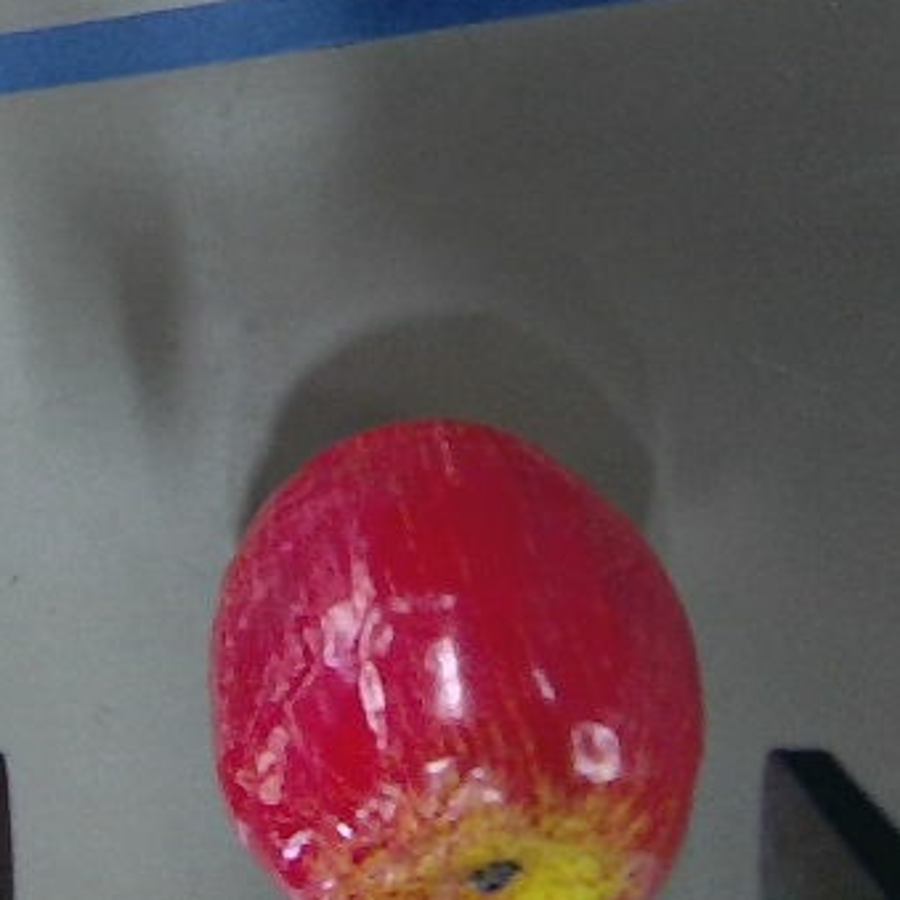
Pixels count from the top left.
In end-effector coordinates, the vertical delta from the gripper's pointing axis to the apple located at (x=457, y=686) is 0.7 cm up.
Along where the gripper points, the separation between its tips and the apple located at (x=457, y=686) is 1.0 cm.
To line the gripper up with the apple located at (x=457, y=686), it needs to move 1.0 cm to the right.
